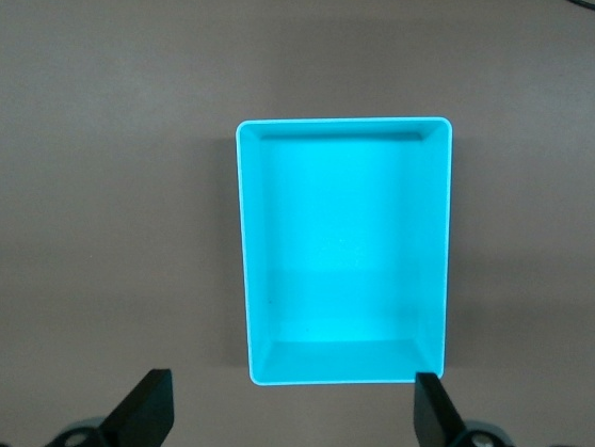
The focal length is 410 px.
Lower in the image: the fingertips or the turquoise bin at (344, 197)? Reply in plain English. In the image, the fingertips appear lower than the turquoise bin at (344, 197).
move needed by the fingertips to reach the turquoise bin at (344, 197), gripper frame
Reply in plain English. The displacement from the fingertips to the turquoise bin in the end-effector frame is 4.2 centimetres to the right, 5.8 centimetres up and 40.9 centimetres forward.
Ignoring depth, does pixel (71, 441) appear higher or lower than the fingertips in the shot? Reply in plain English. Pixel (71, 441) is lower in the shot.
